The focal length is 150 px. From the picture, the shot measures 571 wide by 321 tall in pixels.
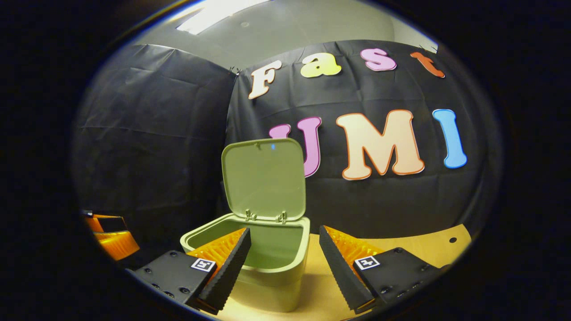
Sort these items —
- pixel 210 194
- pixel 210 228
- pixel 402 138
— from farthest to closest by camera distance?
1. pixel 210 194
2. pixel 402 138
3. pixel 210 228

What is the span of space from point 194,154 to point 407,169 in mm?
1080

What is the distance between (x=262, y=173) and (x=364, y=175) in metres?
0.445

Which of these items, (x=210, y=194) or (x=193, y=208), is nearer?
(x=193, y=208)

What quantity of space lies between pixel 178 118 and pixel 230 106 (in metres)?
0.457

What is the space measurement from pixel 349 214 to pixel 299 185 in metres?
0.423

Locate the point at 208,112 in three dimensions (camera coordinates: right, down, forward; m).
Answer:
(-0.508, -0.390, 0.783)

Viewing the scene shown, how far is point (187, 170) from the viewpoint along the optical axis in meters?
0.661

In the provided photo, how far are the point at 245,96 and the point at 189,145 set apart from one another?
55.1 cm

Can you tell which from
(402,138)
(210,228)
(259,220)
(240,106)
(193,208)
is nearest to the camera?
(210,228)

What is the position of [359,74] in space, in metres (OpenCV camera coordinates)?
(0.387, -0.540, 0.534)

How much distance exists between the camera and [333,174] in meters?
0.608

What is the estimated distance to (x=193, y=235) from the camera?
0.207 meters

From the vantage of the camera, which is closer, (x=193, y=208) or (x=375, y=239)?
(x=375, y=239)

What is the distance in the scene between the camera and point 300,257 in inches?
5.75

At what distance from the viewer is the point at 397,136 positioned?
1.494 ft

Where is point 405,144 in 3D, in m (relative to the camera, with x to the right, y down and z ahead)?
(0.501, -0.095, 0.436)

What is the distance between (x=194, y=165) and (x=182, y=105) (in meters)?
0.409

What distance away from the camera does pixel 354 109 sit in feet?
1.820

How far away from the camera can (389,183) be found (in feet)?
1.566

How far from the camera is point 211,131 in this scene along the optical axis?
0.819 m

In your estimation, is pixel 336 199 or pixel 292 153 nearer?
pixel 292 153

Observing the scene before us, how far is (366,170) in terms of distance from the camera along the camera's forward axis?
53.2 centimetres
